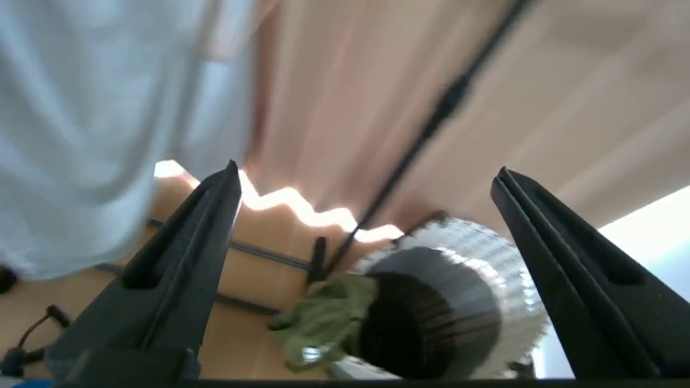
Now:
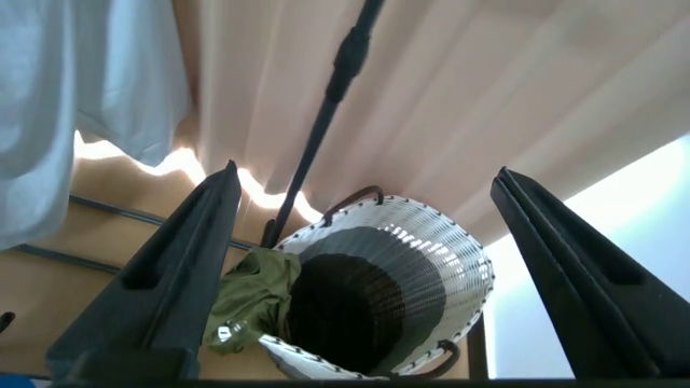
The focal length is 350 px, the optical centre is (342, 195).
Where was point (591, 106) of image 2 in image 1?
[648, 132]
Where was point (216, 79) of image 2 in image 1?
[282, 109]
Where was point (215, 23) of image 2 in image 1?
[290, 60]
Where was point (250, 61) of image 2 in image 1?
[318, 94]
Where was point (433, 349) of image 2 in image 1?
[504, 371]
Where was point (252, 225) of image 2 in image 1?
[302, 243]
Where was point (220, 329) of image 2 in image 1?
[305, 349]
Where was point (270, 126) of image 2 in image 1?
[327, 152]
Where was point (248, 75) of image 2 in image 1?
[313, 106]
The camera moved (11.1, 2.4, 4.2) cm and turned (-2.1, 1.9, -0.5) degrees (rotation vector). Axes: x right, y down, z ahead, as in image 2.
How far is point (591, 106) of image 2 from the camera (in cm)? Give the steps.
Same point in image 1: (648, 132)
Lens distortion: too large to triangulate
Estimated depth ≈ 62.4 cm
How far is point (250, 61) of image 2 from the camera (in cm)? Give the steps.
Same point in image 1: (318, 94)
Lens distortion: small
With the camera's turn undone = (318, 94) rotated by (2.1, -1.9, 0.5) degrees = (307, 79)
Disparity in x = 307 - 250 = 57 px
Pixels from centre = 307 - 342 = -35 px
Depth = (focal length * move right - pixels from centre * move ahead) / disparity = (350 * 11.1 - (-35) * 4.2) / 57 = (3885 - (-147)) / 57 = 4032 / 57 = 70.7 cm
